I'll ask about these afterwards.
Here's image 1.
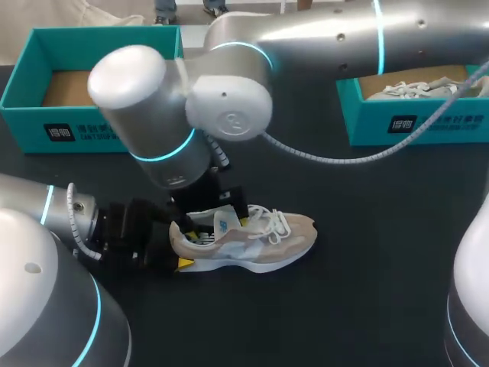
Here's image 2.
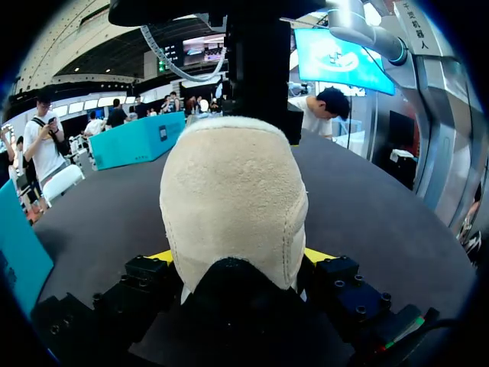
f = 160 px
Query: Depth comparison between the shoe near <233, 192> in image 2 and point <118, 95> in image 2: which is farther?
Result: point <118, 95> in image 2
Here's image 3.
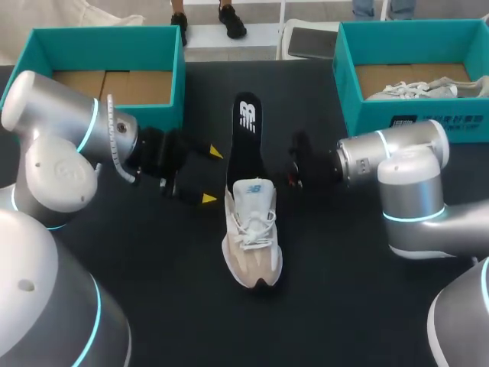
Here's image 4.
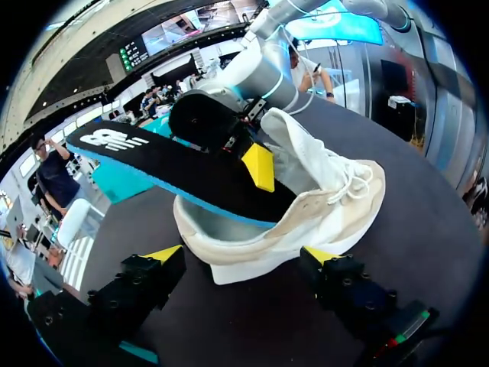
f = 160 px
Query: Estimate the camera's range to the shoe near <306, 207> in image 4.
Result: roughly 12.4 centimeters
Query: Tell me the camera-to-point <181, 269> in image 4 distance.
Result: roughly 9.4 centimeters
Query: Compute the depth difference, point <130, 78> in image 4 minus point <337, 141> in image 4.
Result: roughly 376.3 centimeters
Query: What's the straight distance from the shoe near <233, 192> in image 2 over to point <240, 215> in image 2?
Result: roughly 0.9 centimeters
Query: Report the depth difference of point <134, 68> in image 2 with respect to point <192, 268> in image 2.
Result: roughly 429.0 centimeters
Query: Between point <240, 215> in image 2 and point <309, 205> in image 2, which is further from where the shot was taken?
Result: point <309, 205> in image 2
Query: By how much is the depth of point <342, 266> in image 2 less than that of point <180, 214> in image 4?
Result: 7.2 centimeters
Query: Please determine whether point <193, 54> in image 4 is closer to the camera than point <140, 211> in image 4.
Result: nope
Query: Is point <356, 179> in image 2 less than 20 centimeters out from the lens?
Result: nope
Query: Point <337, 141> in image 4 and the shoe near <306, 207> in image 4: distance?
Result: roughly 31.2 centimeters
